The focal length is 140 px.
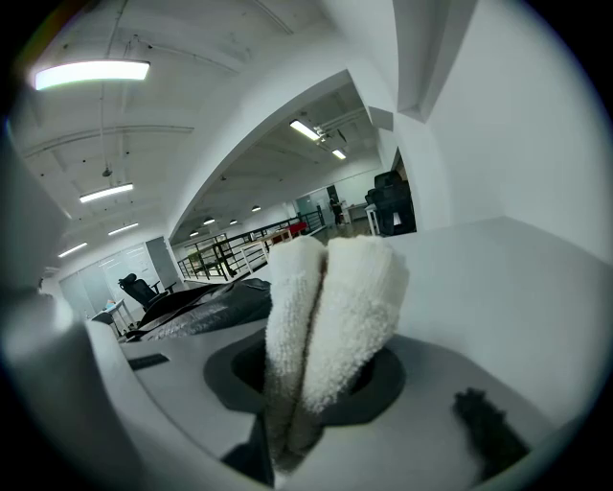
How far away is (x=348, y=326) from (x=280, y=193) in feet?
19.336

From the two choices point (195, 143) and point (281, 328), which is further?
point (195, 143)

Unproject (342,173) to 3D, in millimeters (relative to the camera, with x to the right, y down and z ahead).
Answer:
(1282, -2837, 5080)

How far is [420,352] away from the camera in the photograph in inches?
4.14

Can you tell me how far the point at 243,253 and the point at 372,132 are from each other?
5373mm

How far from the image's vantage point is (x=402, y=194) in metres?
1.473

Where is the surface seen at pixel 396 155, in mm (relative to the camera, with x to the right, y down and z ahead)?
(1279, -1344, 1720)

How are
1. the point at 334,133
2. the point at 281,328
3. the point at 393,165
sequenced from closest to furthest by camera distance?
the point at 281,328, the point at 393,165, the point at 334,133

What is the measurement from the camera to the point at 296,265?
71 mm

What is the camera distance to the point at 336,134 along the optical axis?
10.697 ft

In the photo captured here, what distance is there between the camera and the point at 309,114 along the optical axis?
2.640 meters

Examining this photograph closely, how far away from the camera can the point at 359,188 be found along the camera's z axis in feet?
16.796

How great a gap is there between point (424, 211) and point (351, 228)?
3928 mm

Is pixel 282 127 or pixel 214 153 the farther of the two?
pixel 282 127

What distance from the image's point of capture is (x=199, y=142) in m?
1.968

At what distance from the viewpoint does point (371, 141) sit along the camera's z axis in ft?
14.322

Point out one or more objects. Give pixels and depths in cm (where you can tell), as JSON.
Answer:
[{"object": "cloth", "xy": [326, 326], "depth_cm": 6.6}, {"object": "backpack", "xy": [207, 301]}]

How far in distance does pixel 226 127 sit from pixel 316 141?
255.8 centimetres
